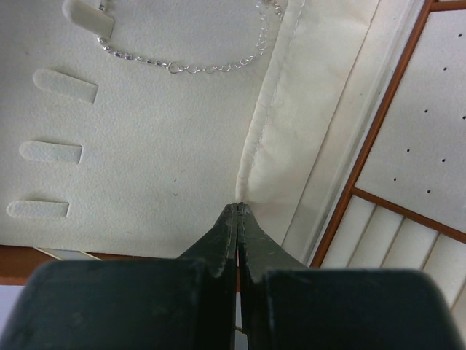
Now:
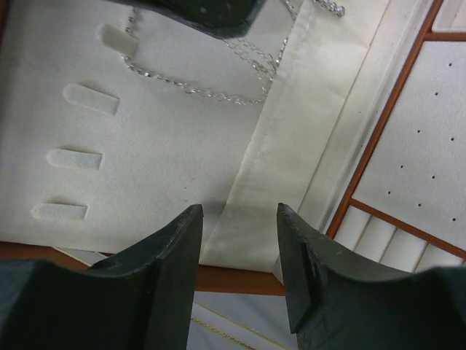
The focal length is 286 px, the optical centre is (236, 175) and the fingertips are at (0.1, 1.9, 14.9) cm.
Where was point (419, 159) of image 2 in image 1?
[427, 141]
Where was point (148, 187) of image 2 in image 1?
[134, 180]
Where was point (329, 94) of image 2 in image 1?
[329, 76]
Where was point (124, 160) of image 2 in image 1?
[106, 152]
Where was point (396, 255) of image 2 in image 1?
[403, 247]
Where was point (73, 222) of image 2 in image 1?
[55, 220]
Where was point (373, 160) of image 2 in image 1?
[376, 145]
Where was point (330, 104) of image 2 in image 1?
[331, 87]
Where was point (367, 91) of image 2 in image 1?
[369, 71]
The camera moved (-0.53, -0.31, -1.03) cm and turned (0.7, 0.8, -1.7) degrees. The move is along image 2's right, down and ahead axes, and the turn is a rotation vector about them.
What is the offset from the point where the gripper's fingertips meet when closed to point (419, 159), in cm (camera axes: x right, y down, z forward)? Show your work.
Match in image 1: (427, 141)
Lens distortion: small
Corrected for the turn = (427, 141) rotated by (-0.7, -0.8, 1.7) degrees = (422, 150)
Shift in y = 150 - 159 = -9 px, too small to triangulate
Depth ~ 13.5 cm
Right of the camera ~ 8.8 cm
Down from the camera ~ -0.8 cm
From the fingertips = (right, down, depth) - fingertips = (8.8, -0.8, 13.5) - (0.1, 1.9, 14.9) = (8.7, -2.7, -1.4) cm
If I closed now, would that point be between the fingertips? no
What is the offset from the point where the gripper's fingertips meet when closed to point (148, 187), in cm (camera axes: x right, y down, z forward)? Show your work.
Match in image 1: (134, 180)
Lens distortion: small
Corrected for the turn = (134, 180) rotated by (-0.7, -0.8, 1.7) degrees = (129, 180)
Shift in x = 129 - 148 = -19 px
Pixels from centre = 129 - 236 = -107 px
Depth = (focal length * move right - pixels from centre * move ahead) / shift = (286 * (-0.53) - (-107) * (-1.03)) / (-19) = (-151.58 - 110.21) / (-19) = -261.79 / (-19) = 13.8 cm
Right of the camera = (x - centre x) * depth / focal length = (148 - 236) * 13.8 / 286 = -4.2 cm
Down from the camera = (y - centre y) * depth / focal length = (187 - 175) * 13.8 / 286 = 0.6 cm
From the fingertips = (right, down, depth) - fingertips = (-4.2, 0.6, 13.8) - (0.1, 1.9, 14.9) = (-4.3, -1.3, -1.1) cm
If I closed now, would that point be between the fingertips? no
